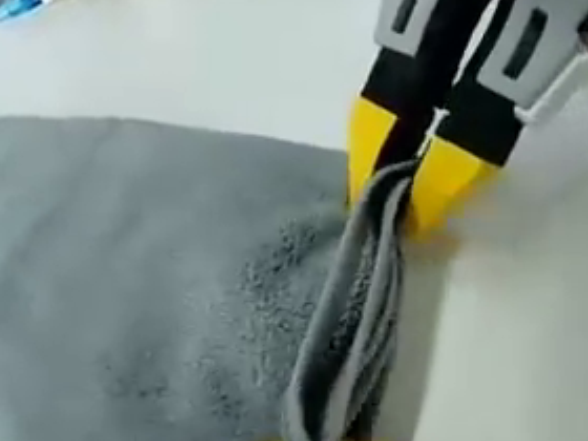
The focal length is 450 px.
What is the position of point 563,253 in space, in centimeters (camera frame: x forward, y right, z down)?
(16.6, 11.5, 1.3)

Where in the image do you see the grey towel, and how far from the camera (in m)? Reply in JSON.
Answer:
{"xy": [127, 288], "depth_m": 0.166}

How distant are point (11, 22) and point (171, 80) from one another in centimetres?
61.6

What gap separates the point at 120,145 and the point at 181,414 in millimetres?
153

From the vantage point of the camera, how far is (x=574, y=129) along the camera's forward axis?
0.732 ft

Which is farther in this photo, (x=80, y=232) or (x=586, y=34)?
(x=80, y=232)

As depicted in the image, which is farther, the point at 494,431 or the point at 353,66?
the point at 353,66

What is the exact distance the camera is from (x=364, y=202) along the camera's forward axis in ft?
0.529

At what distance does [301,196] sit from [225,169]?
4.2cm

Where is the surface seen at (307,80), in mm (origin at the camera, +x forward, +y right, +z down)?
(283, 8, -92)

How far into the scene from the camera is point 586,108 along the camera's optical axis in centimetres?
23.8

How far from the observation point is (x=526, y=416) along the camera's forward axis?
0.403ft

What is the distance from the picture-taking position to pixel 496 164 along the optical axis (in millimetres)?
139

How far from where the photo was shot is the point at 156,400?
135 mm

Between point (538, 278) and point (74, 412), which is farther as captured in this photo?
point (538, 278)

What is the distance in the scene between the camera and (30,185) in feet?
0.714

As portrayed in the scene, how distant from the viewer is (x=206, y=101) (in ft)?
0.924

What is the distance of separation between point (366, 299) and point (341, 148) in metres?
0.106
